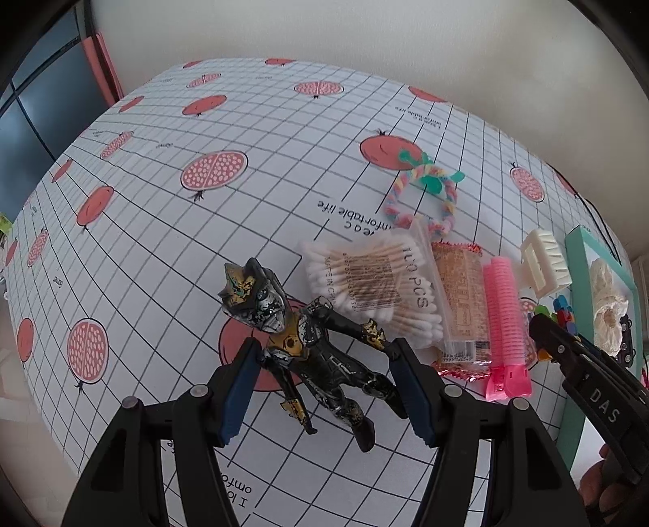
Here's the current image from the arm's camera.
Say which is more distant from the camera: pixel <364, 401> or pixel <276, 72>. Tell me briefly.

Looks like pixel <276, 72>.

Where along the depth axis is pixel <125, 385>, counting from the camera? Tell me briefly.

Estimated at 13.2 centimetres.

Estimate how far from the lens pixel <292, 71> is. Tell me briefly.

32.3 centimetres from the camera.

